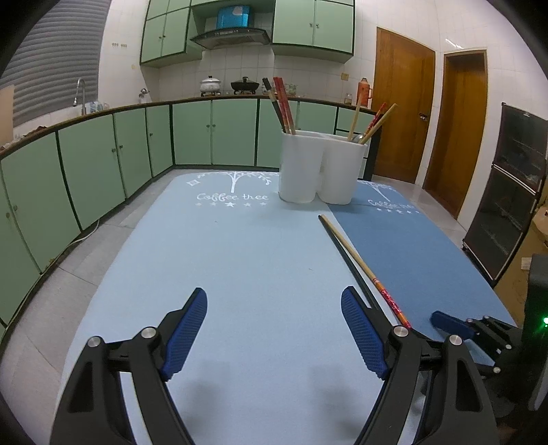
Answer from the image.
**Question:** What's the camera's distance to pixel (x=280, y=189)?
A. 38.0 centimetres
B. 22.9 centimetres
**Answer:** A.

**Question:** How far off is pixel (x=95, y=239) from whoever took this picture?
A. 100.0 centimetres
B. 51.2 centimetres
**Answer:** A.

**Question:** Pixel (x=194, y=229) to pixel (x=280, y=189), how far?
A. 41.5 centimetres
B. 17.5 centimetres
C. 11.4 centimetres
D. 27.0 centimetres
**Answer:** B.

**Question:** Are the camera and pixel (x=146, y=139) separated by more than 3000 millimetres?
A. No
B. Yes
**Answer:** A.

